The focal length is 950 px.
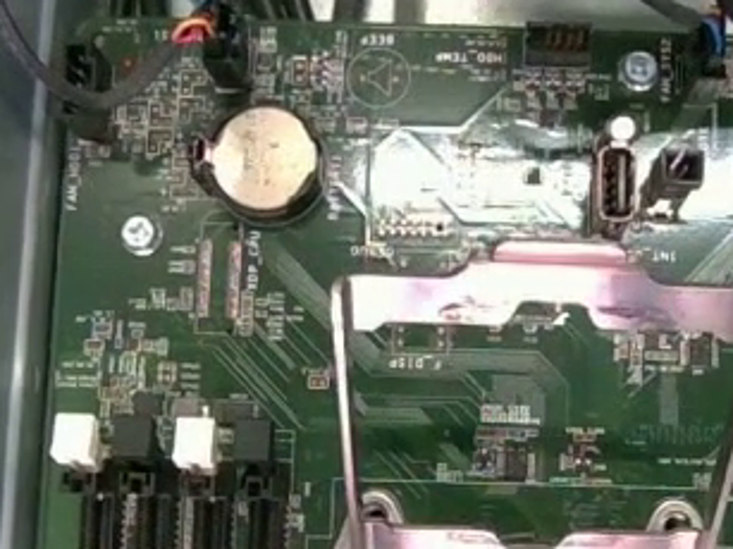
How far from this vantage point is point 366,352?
0.589ft

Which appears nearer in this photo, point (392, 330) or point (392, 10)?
point (392, 330)

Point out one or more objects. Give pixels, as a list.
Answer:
- cover (550,280)

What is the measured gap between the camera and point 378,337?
0.589 ft

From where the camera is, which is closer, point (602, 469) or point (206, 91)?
point (602, 469)

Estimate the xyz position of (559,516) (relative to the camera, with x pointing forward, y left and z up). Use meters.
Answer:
(0.169, -0.036, -0.045)

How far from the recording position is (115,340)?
185 millimetres

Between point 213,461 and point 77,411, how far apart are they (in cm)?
3.6

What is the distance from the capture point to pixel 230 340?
18.3 cm

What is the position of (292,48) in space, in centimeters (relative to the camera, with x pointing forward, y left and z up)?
(19.5, 1.4, 4.4)

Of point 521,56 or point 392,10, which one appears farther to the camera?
point 392,10

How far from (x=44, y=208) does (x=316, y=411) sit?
0.211ft

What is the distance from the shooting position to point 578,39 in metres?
0.186

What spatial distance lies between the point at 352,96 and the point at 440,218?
0.098ft

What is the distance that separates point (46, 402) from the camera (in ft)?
0.603

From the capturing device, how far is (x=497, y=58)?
19.0 centimetres

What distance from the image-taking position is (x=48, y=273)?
0.188 m

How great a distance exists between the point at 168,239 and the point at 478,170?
0.061 metres
